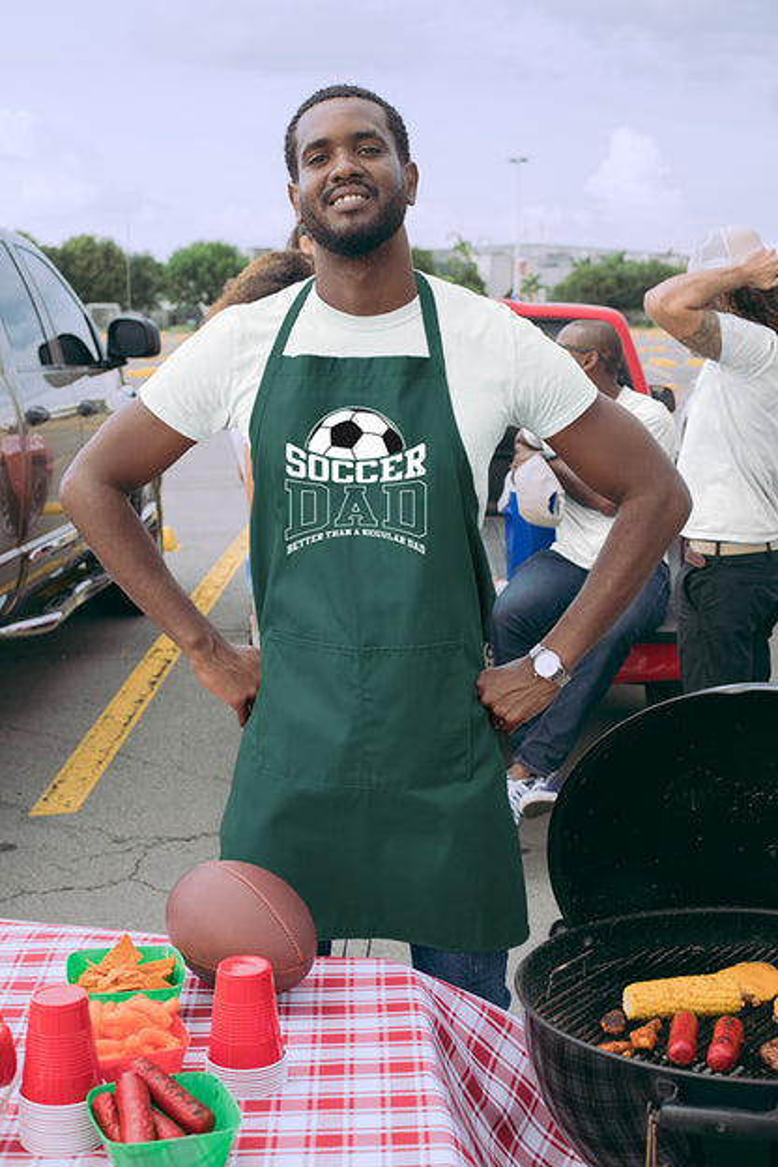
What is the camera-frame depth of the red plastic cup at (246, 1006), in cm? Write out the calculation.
Opposite edges: (246, 955), (245, 1071)
Actual size across the line of sight: about 15.8 cm
Size in the image = sqrt((246 - 245)^2 + (1071 - 955)^2) = 116 px
Focal length: about 1250 px
Distance = focal length * actual size / size in the image = 1250 * 15.8 / 116 = 170.3 cm
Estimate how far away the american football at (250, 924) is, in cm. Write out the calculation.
Opposite edges: (166, 925), (314, 926)
Actual size across the line of sight: about 22.8 cm
Size in the image = sqrt((314 - 166)^2 + (926 - 925)^2) = 148 px
Distance = focal length * actual size / size in the image = 1250 * 22.8 / 148 = 192.6 cm
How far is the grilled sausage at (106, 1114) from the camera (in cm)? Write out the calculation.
Opposite edges: (105, 1091), (115, 1142)
Actual size across the line of sight: about 6.5 cm
Size in the image = sqrt((115 - 105)^2 + (1142 - 1091)^2) = 52 px
Distance = focal length * actual size / size in the image = 1250 * 6.5 / 52 = 156.2 cm
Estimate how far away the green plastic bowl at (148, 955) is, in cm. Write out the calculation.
Opposite edges: (66, 973), (186, 972)
Actual size across the line of sight: about 18.6 cm
Size in the image = sqrt((186 - 66)^2 + (973 - 972)^2) = 120 px
Distance = focal length * actual size / size in the image = 1250 * 18.6 / 120 = 193.8 cm
